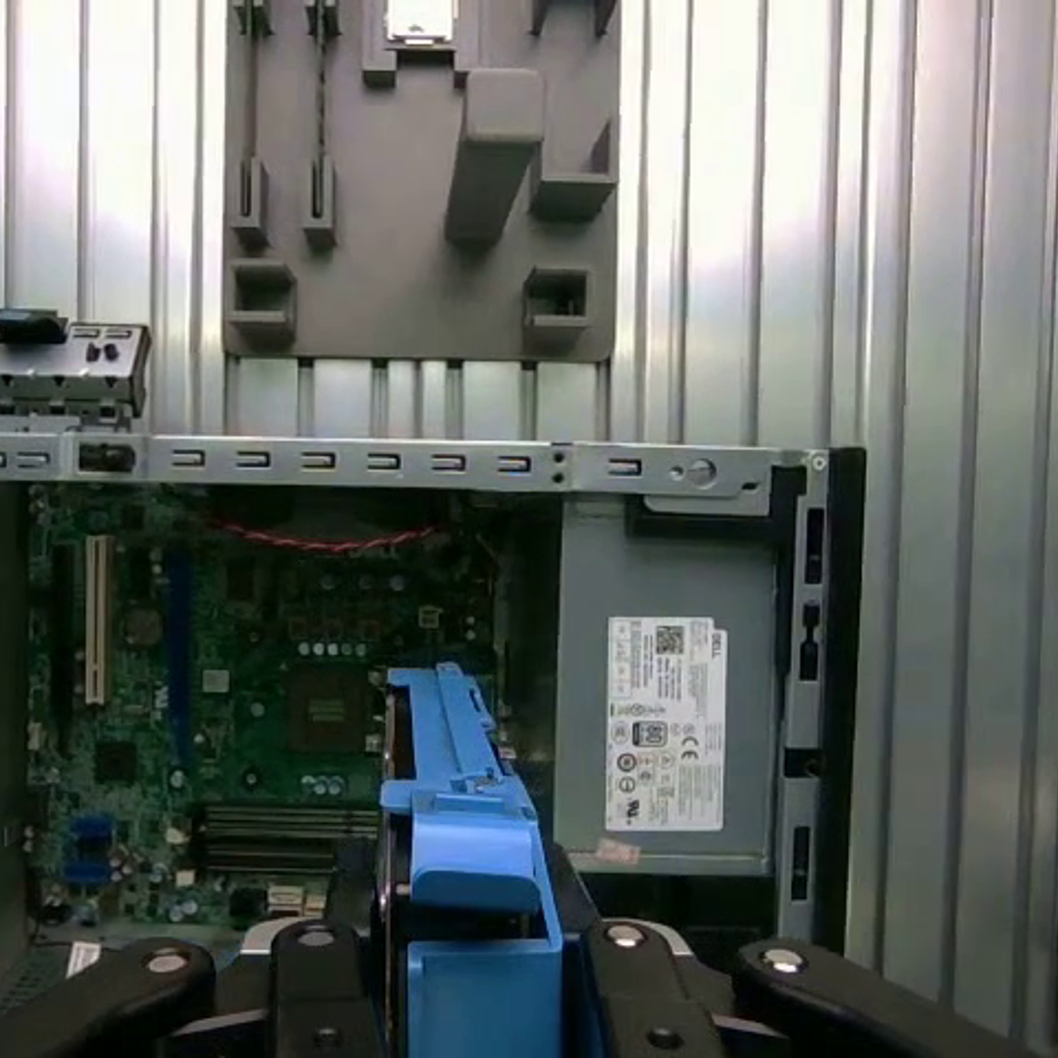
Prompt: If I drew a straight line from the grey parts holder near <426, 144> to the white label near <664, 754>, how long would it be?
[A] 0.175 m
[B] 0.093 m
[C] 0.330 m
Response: [C]

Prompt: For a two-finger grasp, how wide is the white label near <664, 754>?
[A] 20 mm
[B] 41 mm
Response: [B]

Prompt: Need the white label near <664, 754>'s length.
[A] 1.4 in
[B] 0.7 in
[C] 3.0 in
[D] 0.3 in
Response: [C]

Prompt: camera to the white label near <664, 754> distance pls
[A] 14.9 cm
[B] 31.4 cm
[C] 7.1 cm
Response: [B]

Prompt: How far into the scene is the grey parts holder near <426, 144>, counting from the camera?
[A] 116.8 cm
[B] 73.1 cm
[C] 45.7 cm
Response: [C]

